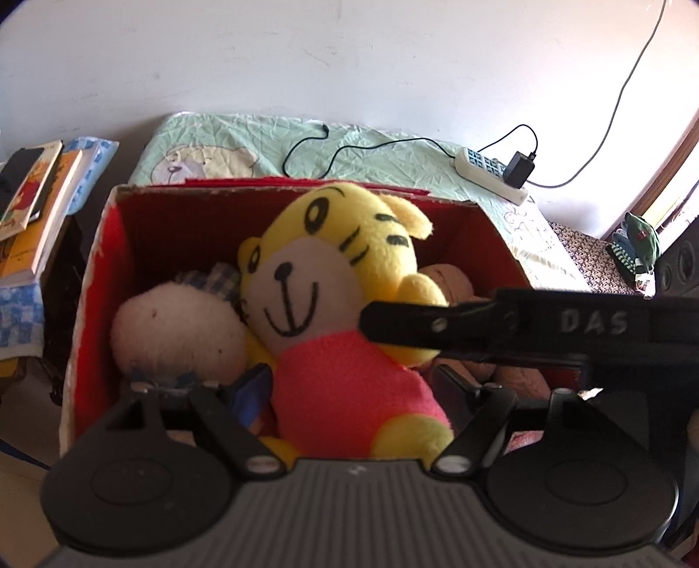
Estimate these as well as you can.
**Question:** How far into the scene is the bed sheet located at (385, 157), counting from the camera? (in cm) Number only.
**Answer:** 53.4

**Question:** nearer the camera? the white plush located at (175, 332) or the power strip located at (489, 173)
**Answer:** white plush

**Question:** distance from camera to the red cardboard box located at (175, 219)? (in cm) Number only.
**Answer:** 18.4

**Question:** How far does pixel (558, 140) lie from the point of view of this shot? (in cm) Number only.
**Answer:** 71.1

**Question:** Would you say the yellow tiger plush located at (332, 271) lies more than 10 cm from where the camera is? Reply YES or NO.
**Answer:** YES.

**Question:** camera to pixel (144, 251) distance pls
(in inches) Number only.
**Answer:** 7.6

